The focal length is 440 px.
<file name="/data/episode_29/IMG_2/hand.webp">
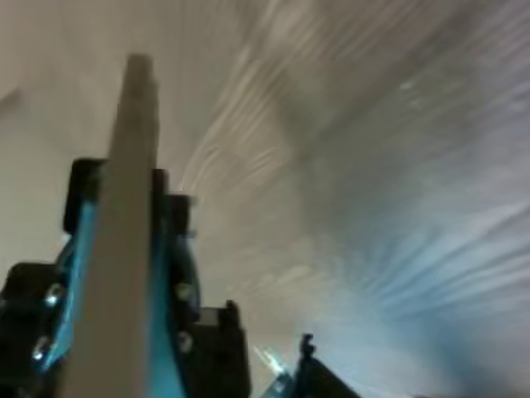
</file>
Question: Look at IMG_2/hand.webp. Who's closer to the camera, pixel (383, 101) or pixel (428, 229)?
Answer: pixel (383, 101)

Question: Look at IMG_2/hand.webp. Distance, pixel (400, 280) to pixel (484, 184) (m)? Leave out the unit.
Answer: 0.138

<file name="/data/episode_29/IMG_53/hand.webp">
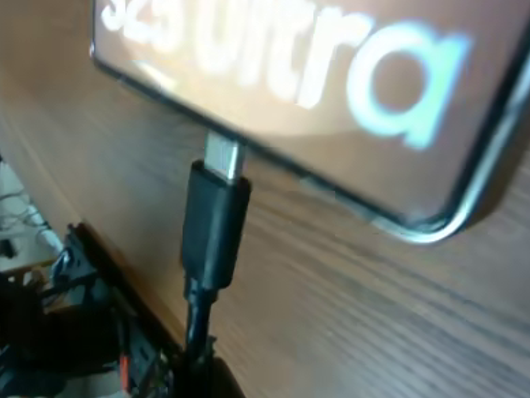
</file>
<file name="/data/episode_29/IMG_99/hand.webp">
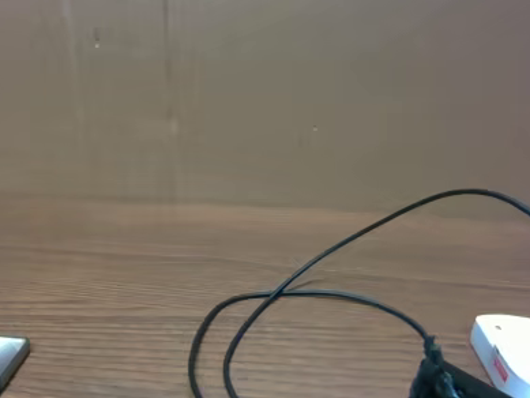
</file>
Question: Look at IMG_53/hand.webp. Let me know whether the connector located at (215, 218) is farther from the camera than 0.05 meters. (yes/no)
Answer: Yes

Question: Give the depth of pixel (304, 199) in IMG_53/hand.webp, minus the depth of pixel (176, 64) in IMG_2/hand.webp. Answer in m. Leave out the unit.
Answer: -0.060

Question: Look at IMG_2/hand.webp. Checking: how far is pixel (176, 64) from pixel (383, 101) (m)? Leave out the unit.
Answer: 0.186

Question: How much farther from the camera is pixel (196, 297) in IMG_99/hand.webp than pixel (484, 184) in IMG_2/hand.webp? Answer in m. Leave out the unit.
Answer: 0.185

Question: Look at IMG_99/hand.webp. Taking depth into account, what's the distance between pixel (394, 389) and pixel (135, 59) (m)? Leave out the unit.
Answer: 0.491

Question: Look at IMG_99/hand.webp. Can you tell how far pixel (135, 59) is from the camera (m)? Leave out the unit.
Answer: 0.583

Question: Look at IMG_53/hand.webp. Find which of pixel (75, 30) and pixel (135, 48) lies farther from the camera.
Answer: pixel (75, 30)

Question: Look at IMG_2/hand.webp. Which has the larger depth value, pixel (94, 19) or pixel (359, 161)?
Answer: pixel (94, 19)

